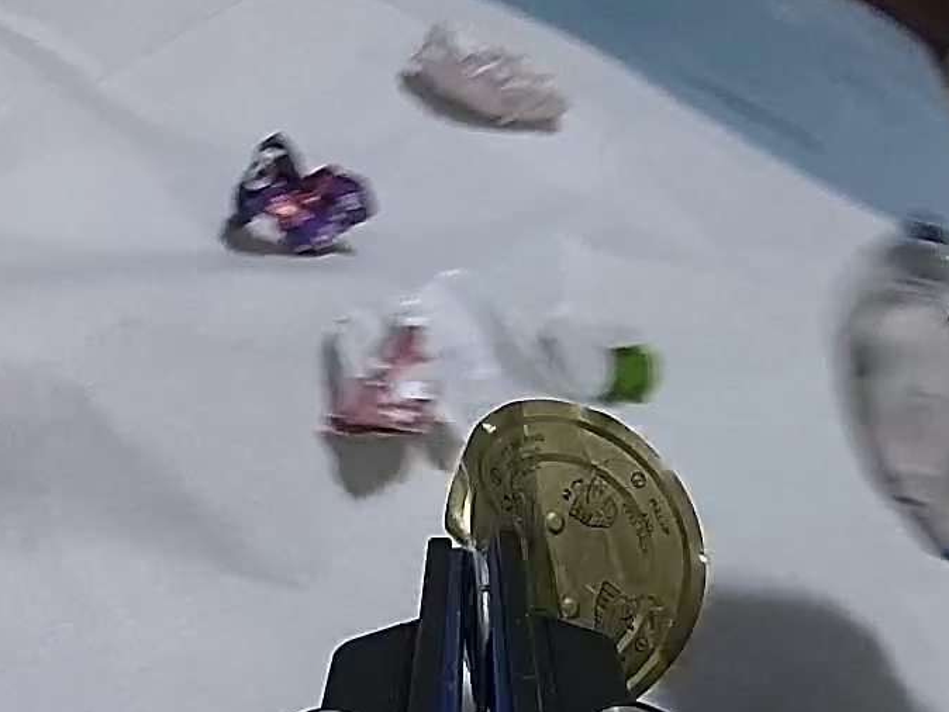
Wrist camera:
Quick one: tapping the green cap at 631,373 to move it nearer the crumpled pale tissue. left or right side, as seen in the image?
right
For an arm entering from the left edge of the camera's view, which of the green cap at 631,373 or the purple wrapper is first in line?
the purple wrapper
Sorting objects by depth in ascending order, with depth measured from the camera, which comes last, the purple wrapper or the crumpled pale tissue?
the crumpled pale tissue
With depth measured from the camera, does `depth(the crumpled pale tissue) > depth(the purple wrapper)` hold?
yes
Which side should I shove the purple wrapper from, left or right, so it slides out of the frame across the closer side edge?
right
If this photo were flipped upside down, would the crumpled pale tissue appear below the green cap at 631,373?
yes
